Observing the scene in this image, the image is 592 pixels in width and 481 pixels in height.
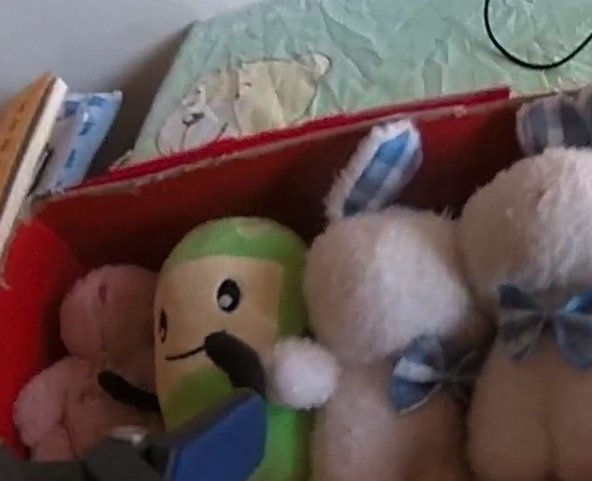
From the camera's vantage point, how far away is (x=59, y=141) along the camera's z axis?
2.111 ft

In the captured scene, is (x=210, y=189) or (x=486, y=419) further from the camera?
(x=210, y=189)

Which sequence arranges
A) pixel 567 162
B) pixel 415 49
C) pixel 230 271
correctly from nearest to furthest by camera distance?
pixel 567 162, pixel 230 271, pixel 415 49

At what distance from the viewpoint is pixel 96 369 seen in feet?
0.963

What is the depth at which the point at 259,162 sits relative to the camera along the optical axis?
0.287 m

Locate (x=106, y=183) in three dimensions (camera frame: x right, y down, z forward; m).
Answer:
(-0.091, -0.026, 0.312)

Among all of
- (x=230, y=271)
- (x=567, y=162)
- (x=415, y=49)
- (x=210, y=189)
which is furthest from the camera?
(x=415, y=49)

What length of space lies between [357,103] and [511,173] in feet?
0.990

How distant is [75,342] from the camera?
30.3 cm

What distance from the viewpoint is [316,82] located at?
540 millimetres

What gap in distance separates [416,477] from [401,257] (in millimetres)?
73

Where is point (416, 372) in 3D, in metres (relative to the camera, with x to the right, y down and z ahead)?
(0.039, 0.043, 0.216)

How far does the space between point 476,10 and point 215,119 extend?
0.236 m

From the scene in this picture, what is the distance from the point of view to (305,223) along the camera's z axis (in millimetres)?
306

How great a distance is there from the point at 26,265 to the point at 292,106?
0.274 meters

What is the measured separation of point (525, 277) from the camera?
19.9 cm

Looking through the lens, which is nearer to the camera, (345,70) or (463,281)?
(463,281)

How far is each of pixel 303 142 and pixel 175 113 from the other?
334mm

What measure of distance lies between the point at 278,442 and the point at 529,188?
117 millimetres

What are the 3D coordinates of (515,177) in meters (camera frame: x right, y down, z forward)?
(0.069, -0.020, 0.206)

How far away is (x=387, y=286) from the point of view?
0.707ft

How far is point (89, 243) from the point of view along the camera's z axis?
341 mm

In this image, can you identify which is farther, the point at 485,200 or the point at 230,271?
the point at 230,271
